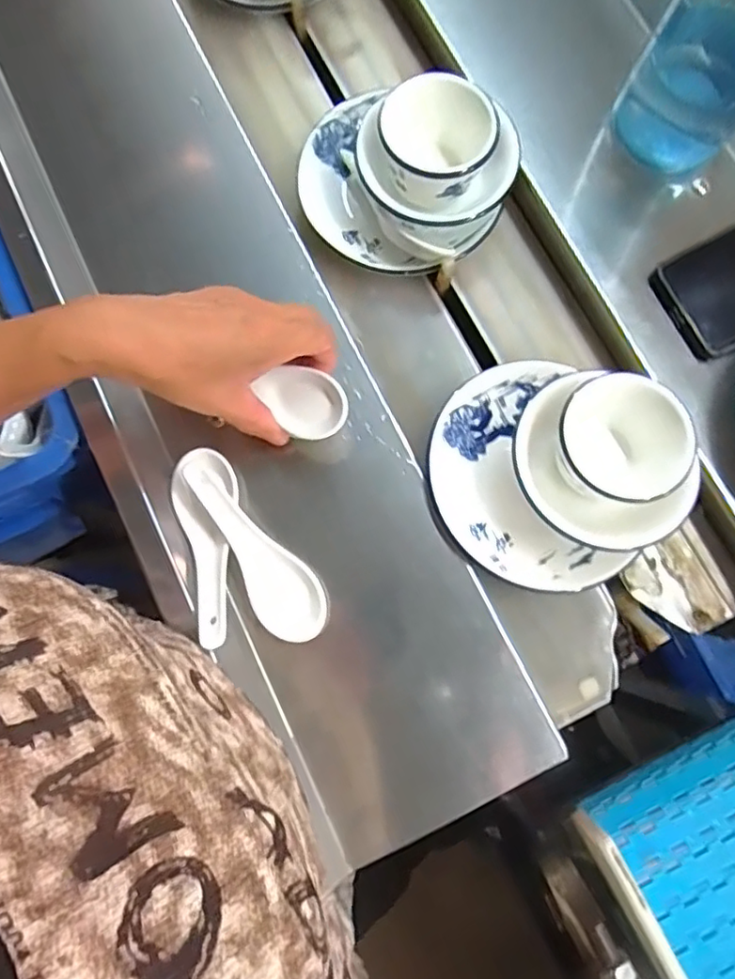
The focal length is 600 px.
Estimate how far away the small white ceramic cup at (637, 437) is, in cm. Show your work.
Edge pixels: (561, 437), (696, 437)
Physical size parallel to the image plane ~ 8.6 cm
Size in pixels = 696 - 561 = 135 px
Depth = focal length * physical size / size in pixels = 600 * 8.6 / 135 = 38.2 cm
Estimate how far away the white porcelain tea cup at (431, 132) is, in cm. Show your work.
Edge pixels: (436, 71), (436, 209)
Physical size parallel to the image plane ~ 9.8 cm
Size in pixels = 209 - 71 = 138 px
Depth = focal length * physical size / size in pixels = 600 * 9.8 / 138 = 42.6 cm
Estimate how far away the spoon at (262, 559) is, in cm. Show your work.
Edge pixels: (202, 463), (297, 644)
Physical size parallel to the image plane ~ 12.7 cm
Size in pixels = sqrt((297 - 202)**2 + (644 - 463)**2) = 204 px
Depth = focal length * physical size / size in pixels = 600 * 12.7 / 204 = 37.4 cm
